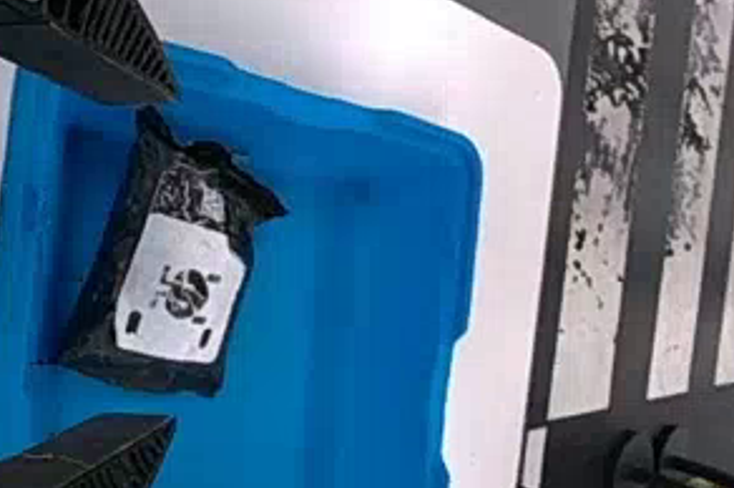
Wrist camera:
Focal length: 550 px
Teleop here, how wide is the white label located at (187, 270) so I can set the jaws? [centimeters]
Looks like 5.2 centimeters.

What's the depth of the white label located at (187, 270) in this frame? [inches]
It's about 10.1 inches away.

